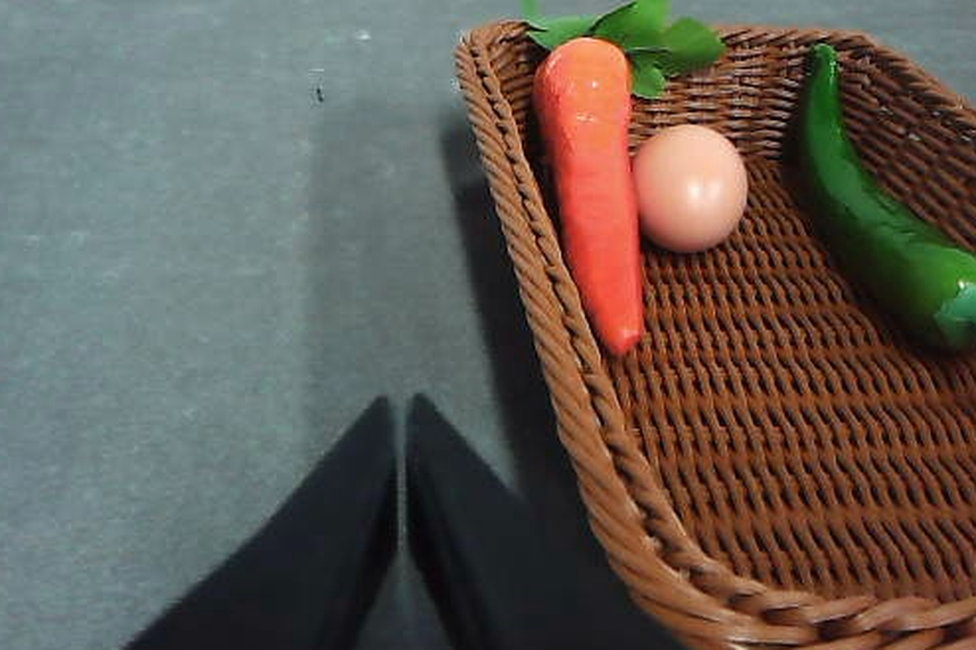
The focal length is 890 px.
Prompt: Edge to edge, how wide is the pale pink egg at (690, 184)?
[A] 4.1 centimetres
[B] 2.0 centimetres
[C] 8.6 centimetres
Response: [A] 4.1 centimetres

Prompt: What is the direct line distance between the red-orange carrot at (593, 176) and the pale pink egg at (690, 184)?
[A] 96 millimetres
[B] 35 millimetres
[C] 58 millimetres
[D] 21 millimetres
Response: [B] 35 millimetres

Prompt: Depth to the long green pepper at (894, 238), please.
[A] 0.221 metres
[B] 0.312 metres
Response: [B] 0.312 metres

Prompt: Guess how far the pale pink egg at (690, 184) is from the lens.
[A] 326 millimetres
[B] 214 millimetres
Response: [A] 326 millimetres

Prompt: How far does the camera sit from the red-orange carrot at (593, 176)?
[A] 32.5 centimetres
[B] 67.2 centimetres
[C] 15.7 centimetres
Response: [A] 32.5 centimetres

